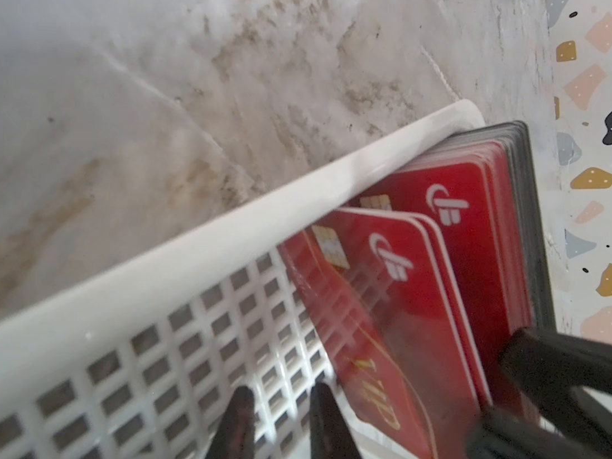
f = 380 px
Question: How far must I translate sideways so my jaws align with the white slotted basket near (96, 383)? Use cm. No need to be exact. Say it as you would aloud.
Answer: left four centimetres

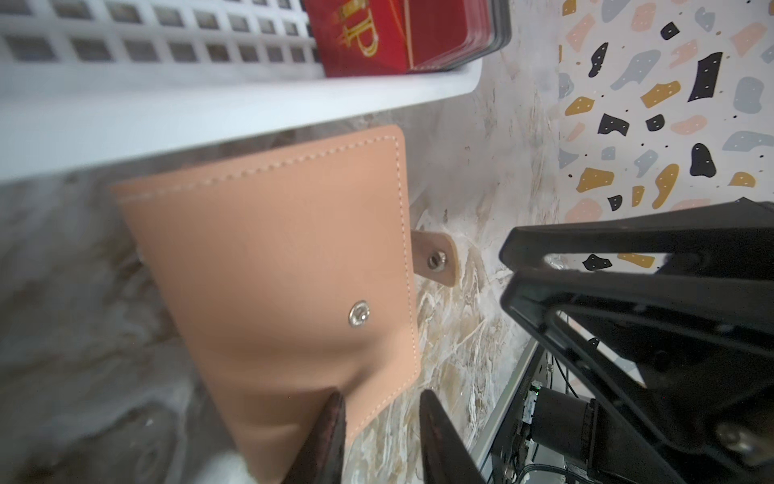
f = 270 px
Question: How far must I translate sideways so my jaws align with the white slotted plastic basket near (127, 78)? Use cm. No need to be exact. Say it as you would aloud.
Answer: left six centimetres

